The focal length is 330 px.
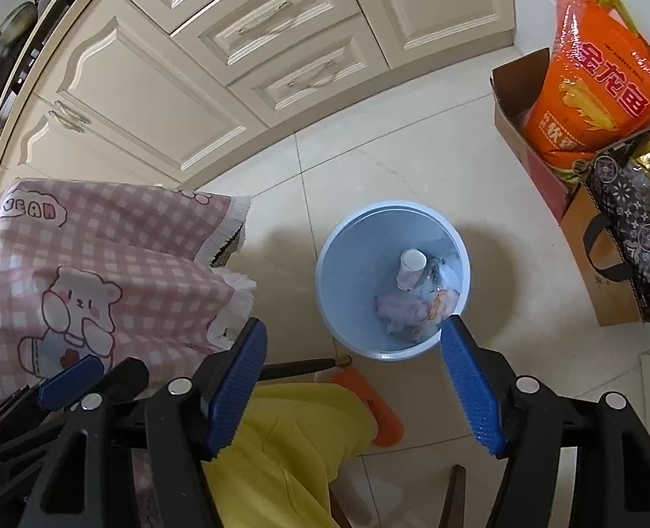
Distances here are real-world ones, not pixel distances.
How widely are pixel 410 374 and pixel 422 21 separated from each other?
859 millimetres

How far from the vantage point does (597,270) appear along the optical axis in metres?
0.30

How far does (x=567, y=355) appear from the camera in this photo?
1.718ft

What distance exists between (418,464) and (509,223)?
0.59 m

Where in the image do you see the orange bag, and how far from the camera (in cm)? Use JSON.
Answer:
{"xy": [601, 87], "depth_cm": 33.5}

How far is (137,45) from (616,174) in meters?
0.97

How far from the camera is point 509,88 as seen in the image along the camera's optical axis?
56.4cm

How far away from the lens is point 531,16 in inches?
20.23

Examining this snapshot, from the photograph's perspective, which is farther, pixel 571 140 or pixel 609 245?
pixel 571 140

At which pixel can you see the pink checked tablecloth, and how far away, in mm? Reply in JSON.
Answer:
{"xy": [104, 251], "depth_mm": 270}

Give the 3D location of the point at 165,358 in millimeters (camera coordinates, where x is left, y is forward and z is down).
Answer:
(147, 265, 88)

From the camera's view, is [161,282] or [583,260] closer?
[161,282]

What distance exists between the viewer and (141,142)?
848 mm

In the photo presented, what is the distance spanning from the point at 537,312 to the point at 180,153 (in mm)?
1093

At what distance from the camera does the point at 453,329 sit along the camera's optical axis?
104mm

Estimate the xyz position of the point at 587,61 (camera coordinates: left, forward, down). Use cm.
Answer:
(-43.9, 33.3, -33.7)

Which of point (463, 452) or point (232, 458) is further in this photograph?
point (463, 452)

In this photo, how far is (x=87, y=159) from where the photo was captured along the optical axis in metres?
0.83

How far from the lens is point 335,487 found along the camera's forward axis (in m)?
0.68
